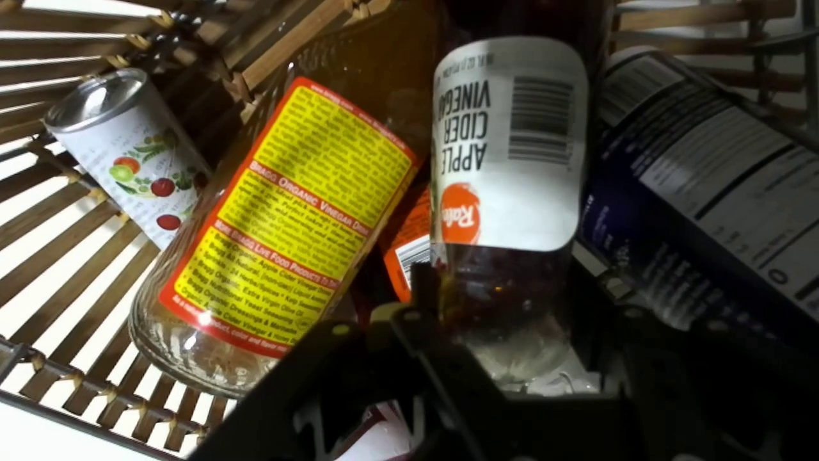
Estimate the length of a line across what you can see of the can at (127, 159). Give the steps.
Actual size ≈ 3.9 cm
Edges: (99, 185), (174, 118)
Size in the image = √((174 − 99)² + (185 − 118)²) = 101 px
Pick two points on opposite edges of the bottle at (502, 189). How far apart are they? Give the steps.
Actual size ≈ 4.7 cm
Edges: (430, 183), (580, 196)
Size in the image = √((580 − 430)² + (196 − 183)²) = 151 px
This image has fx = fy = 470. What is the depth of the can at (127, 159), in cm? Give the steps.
Depth = focal length × actual size / size in the image = 470 × 3.9 / 101 = 18.1 cm
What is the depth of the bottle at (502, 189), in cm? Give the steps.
Depth = focal length × actual size / size in the image = 470 × 4.7 / 151 = 14.6 cm
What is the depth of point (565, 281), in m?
0.147
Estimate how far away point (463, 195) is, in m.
0.143
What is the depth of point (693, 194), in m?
0.159
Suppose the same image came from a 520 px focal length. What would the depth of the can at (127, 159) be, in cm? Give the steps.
Depth = focal length × actual size / size in the image = 520 × 3.9 / 101 = 20.1 cm
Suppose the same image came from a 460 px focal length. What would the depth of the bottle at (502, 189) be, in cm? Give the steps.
Depth = focal length × actual size / size in the image = 460 × 4.7 / 151 = 14.3 cm
